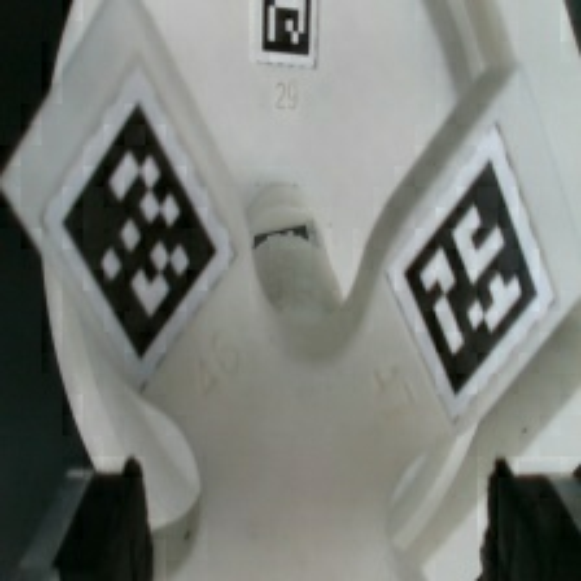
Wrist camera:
Query: what is distance of pixel (x=507, y=198) to the camera
Round it.
Result: Maybe 0.08 m.
Query: Now find how far pixel (x=507, y=198) is from pixel (x=408, y=325). Round it.
Result: My estimate is 0.02 m.
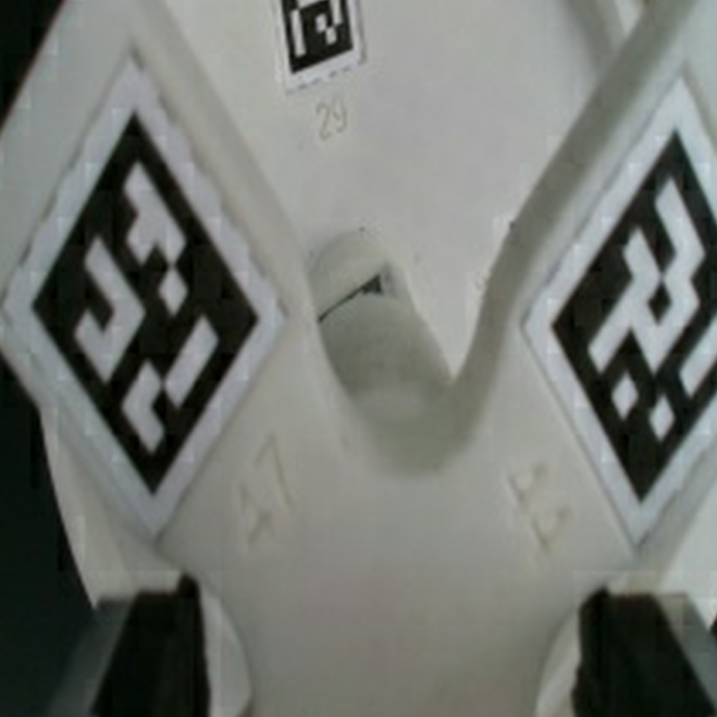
Query: what is distance of pixel (x=623, y=541) to the camera
Round it.
Result: Maybe 0.06 m.
Query: Now find how far pixel (x=28, y=579) is from pixel (x=232, y=32). Round it.
Result: My estimate is 0.13 m.
